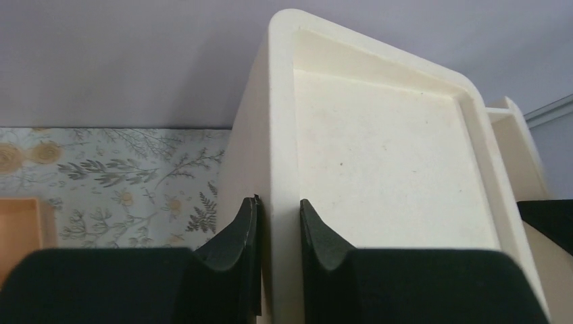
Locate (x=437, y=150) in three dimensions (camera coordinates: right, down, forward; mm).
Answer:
(119, -11, 230)

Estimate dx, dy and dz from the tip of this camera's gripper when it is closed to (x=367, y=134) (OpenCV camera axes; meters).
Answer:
(0.058, -0.040, 0.056)

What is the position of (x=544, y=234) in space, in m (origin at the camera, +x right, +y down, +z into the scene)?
(0.228, 0.061, 0.254)

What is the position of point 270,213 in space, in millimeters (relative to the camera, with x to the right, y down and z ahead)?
(-7, 20, 123)

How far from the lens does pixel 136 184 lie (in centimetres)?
36.6

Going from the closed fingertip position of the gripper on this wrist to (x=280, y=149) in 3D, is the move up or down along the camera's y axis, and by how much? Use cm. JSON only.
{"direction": "up", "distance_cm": 2.6}

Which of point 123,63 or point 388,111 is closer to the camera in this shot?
point 388,111

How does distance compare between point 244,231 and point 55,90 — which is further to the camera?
point 55,90

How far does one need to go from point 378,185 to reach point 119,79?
0.268 metres

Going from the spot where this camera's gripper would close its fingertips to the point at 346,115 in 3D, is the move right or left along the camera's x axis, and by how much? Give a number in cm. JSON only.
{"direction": "right", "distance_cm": 4.3}

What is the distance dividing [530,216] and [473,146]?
88 mm

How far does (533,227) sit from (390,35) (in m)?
0.228

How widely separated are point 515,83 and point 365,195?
0.451m

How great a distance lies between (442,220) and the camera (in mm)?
208

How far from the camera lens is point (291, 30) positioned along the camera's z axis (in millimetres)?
163

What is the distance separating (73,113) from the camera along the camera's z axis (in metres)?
0.332

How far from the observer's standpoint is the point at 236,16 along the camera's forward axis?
24.1 cm

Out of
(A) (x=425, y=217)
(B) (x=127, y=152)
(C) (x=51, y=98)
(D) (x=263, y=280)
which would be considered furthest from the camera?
(B) (x=127, y=152)

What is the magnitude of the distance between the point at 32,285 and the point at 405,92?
0.822ft

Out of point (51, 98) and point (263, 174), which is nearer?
point (263, 174)

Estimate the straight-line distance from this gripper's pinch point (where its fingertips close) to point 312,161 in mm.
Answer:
41

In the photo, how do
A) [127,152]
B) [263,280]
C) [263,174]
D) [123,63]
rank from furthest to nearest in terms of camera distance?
[127,152]
[123,63]
[263,174]
[263,280]

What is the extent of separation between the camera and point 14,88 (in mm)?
276

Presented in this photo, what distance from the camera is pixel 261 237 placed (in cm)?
9.2

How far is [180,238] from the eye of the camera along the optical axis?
0.363 m

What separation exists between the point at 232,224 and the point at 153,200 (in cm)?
30.7

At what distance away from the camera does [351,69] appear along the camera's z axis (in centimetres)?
20.6
